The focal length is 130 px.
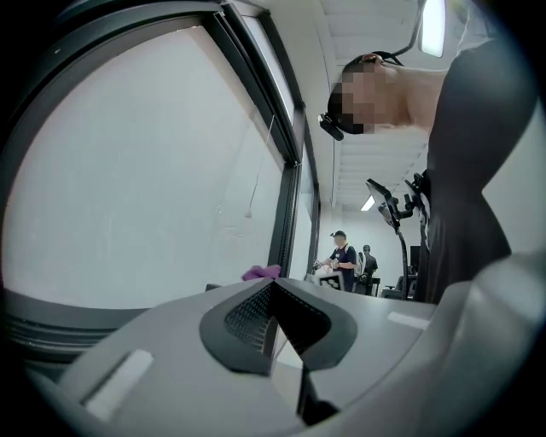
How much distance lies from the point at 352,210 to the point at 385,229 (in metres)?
1.441

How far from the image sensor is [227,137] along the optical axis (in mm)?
353

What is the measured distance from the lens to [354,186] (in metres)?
3.341

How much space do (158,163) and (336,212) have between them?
510.7 cm

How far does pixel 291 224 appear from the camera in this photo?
0.712 m

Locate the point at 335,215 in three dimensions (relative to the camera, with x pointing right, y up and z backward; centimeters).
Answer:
(232.0, 8.6, -454.1)

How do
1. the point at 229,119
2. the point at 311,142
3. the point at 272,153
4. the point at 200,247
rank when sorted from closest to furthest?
the point at 200,247
the point at 229,119
the point at 272,153
the point at 311,142

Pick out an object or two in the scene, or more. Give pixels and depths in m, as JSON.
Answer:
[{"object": "cloth", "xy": [262, 274], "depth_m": 0.291}]

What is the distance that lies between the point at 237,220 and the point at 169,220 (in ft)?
0.741

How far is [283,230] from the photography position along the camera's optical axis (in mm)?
693

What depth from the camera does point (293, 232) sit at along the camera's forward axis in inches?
28.44

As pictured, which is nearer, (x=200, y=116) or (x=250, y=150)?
(x=200, y=116)

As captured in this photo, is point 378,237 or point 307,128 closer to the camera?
point 307,128

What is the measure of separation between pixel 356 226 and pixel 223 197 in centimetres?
501.0

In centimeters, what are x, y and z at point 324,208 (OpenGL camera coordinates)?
(194.4, 34.9, -471.2)

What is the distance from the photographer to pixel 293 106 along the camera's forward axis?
3.664 feet

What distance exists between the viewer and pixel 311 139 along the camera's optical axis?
194.1 centimetres

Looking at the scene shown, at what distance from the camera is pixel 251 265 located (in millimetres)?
505
